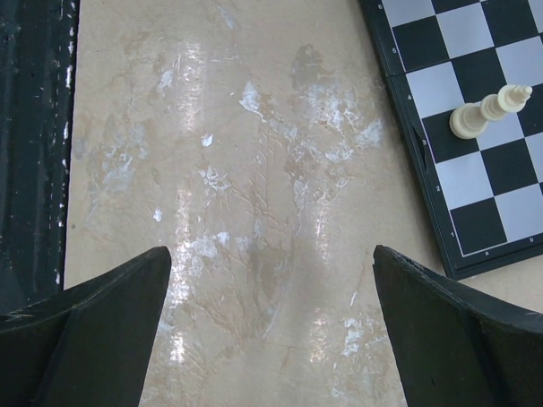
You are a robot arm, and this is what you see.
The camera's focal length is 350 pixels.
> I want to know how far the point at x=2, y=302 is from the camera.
10.4 inches
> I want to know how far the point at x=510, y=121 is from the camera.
10.2 inches
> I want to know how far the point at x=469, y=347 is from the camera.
3.0 inches
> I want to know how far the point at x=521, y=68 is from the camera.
10.4 inches
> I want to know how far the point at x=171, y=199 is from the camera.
10.9 inches
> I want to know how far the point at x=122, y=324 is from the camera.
4.1 inches
